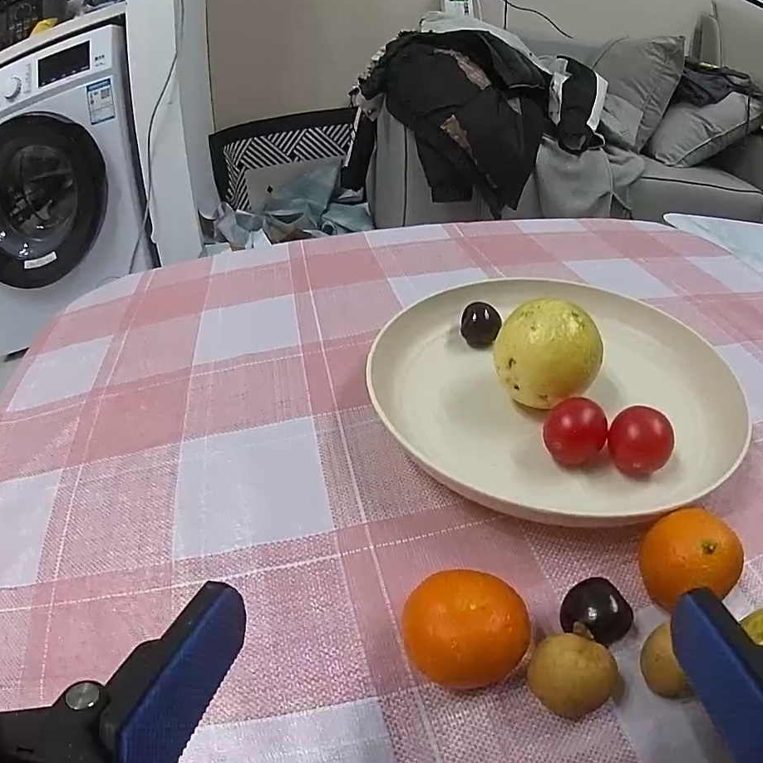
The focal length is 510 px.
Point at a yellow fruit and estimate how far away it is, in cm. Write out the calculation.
Location: (548, 350)
Endpoints: (498, 376), (597, 326)
Apparent span = sqrt((597 - 498)^2 + (376 - 326)^2) = 111 px
Physical span: about 5.3 cm
Distance from the camera = focal length * physical span / apparent span = 510 * 5.3 / 111 = 24.4 cm
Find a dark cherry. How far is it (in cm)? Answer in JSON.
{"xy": [479, 324], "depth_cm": 28.9}
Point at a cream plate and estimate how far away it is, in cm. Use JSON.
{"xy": [720, 383], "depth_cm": 25.8}
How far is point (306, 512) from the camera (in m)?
0.21
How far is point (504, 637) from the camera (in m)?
0.14
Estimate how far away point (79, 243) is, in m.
0.94
